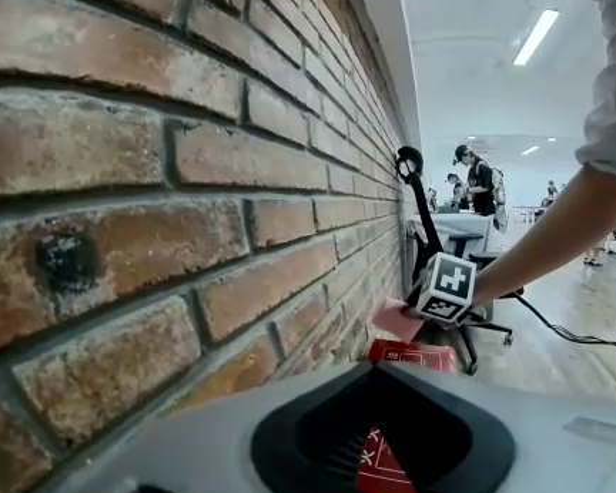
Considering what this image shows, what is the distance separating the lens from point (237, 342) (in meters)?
0.18

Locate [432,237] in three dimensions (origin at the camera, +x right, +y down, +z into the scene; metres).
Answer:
(0.576, -0.050, 0.892)

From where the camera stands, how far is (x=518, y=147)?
2.65 metres

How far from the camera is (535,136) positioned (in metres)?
2.22

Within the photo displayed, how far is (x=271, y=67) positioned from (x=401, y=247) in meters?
1.10

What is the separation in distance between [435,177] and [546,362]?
12.928ft

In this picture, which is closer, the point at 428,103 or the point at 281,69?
the point at 281,69

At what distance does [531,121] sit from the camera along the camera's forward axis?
2074mm

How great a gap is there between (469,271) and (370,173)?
414 millimetres

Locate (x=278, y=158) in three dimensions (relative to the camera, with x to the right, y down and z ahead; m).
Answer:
(-0.035, -0.096, 0.236)

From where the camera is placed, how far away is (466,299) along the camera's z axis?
23.4cm

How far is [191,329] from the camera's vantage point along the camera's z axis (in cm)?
14.4

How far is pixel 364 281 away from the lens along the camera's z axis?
0.49 meters

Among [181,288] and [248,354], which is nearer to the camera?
[181,288]

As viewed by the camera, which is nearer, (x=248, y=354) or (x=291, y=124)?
(x=248, y=354)

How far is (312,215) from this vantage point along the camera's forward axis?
0.981 feet

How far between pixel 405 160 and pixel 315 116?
911 millimetres

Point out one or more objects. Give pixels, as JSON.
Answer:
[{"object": "person", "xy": [479, 183]}, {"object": "box", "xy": [388, 473]}]
